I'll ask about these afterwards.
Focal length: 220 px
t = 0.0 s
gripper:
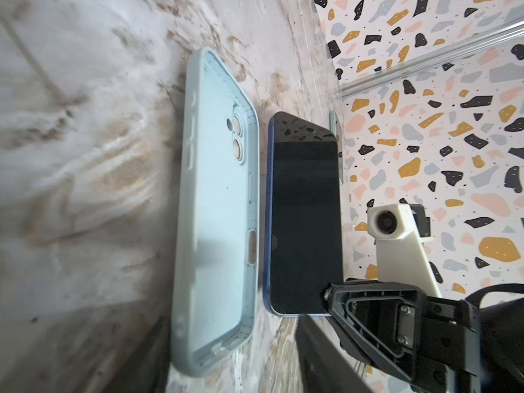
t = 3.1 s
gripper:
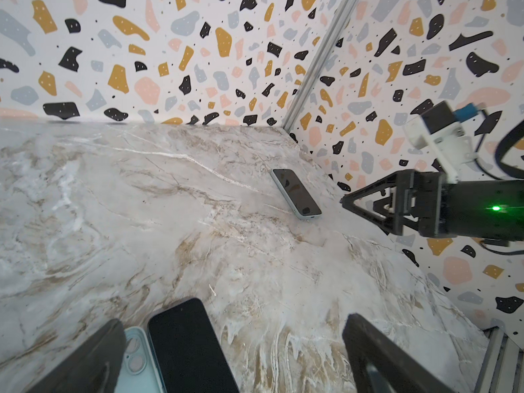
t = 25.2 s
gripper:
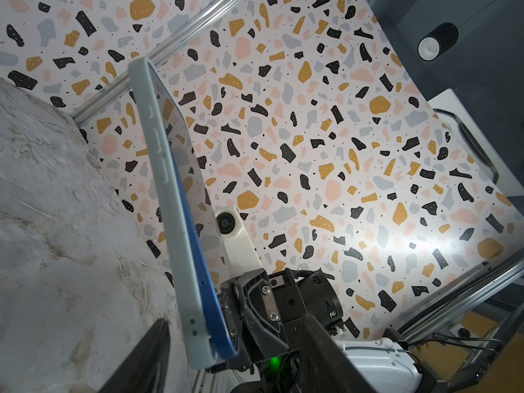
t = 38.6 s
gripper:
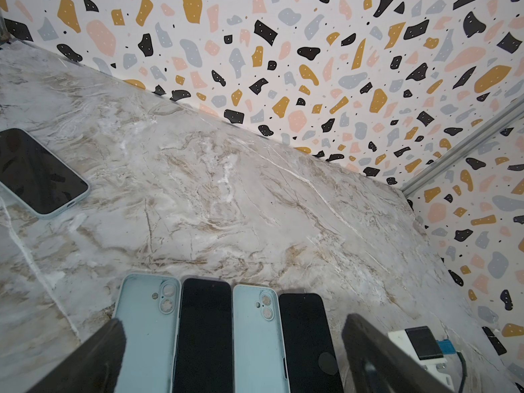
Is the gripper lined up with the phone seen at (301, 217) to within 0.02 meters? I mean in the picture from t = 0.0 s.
no

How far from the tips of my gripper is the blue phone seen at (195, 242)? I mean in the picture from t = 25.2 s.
0.039 meters from the fingertips.

